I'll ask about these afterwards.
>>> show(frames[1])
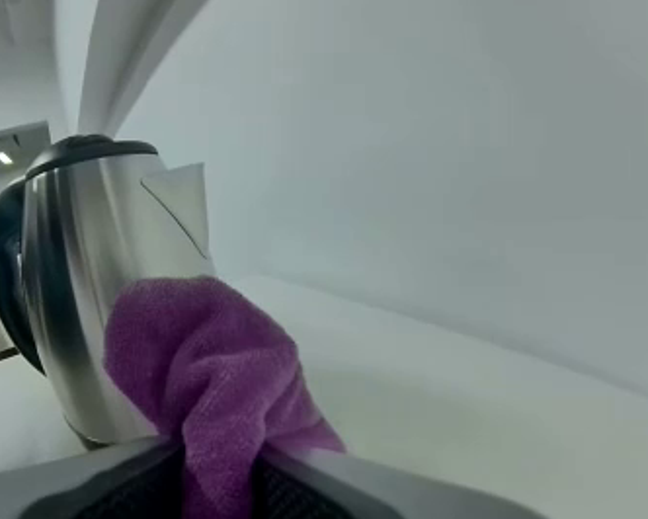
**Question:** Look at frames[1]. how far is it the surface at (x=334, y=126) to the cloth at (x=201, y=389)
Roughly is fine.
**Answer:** 36 cm

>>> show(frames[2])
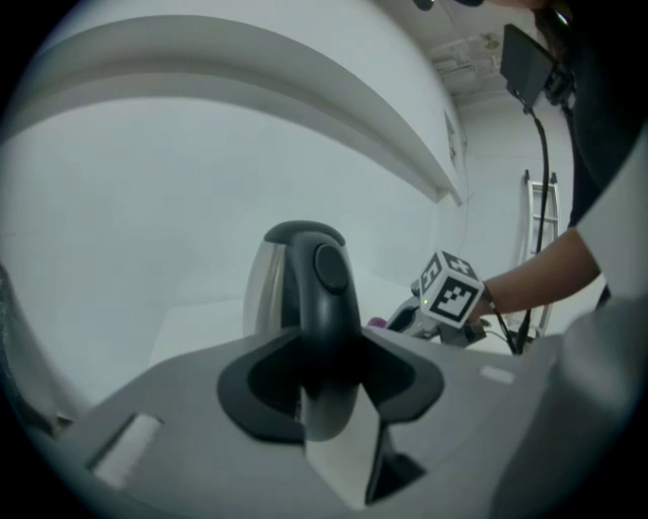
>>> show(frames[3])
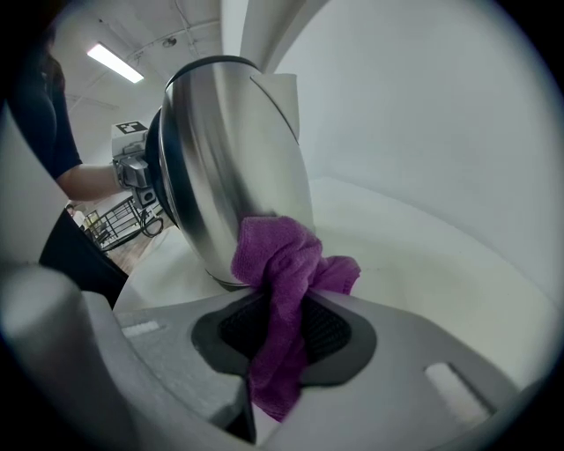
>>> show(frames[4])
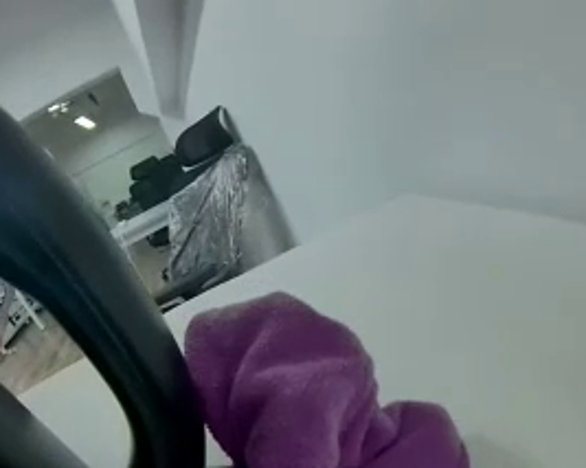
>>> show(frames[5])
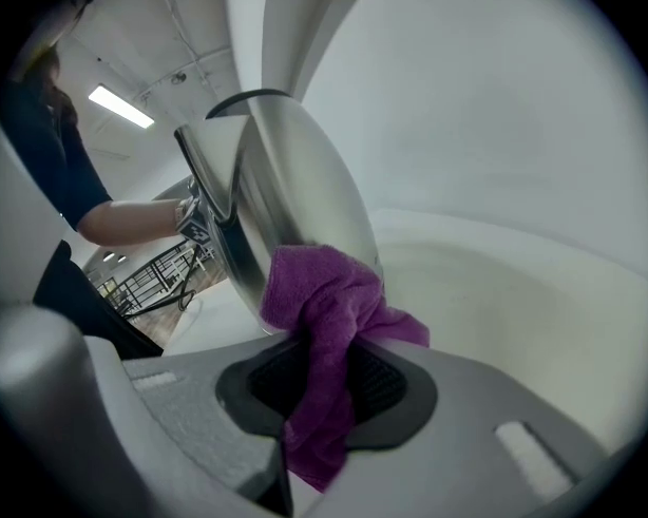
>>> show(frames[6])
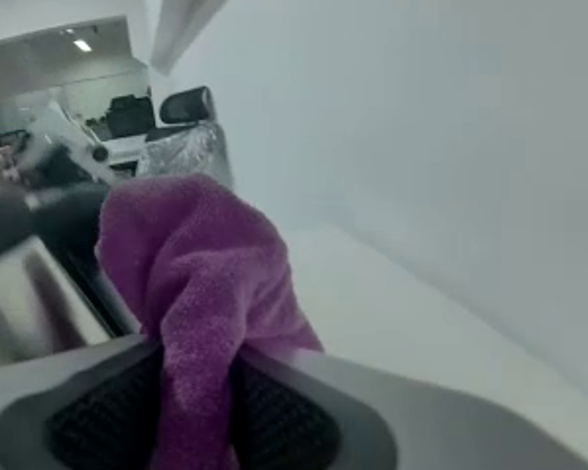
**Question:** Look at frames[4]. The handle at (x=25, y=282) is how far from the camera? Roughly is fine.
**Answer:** 7 cm

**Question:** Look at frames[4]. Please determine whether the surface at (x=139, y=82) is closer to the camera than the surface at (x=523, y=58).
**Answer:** no

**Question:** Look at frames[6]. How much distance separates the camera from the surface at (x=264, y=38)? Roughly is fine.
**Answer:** 62 cm

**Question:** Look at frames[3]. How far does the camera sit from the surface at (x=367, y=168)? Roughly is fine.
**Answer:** 29 cm

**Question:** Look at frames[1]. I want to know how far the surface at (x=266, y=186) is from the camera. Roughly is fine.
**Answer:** 49 cm

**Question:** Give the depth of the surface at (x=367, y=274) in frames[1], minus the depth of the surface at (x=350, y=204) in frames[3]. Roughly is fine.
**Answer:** 14 cm

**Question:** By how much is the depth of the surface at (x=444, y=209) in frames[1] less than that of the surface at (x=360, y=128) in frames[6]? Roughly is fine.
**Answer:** 14 cm

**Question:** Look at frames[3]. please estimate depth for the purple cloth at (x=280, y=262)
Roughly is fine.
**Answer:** 10 cm

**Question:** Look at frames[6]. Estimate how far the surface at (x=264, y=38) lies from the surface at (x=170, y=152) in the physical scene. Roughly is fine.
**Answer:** 73 cm

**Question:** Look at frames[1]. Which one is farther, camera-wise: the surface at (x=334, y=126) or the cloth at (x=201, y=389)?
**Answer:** the surface at (x=334, y=126)

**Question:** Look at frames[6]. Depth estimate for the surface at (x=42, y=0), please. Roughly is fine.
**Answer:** 158 cm

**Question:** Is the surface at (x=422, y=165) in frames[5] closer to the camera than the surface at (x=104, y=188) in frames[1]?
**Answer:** no

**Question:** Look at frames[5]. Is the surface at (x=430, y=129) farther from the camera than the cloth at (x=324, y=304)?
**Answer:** yes

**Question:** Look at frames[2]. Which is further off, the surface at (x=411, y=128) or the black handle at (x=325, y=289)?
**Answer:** the surface at (x=411, y=128)

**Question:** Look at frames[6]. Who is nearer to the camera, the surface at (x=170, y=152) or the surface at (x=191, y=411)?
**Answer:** the surface at (x=191, y=411)

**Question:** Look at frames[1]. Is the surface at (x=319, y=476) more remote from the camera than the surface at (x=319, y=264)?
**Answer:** no

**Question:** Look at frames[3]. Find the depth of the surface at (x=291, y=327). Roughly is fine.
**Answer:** 9 cm

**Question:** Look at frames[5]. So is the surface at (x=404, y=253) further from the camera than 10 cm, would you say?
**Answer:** yes

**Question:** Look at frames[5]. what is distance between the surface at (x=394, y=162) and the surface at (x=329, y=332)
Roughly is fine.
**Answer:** 42 cm

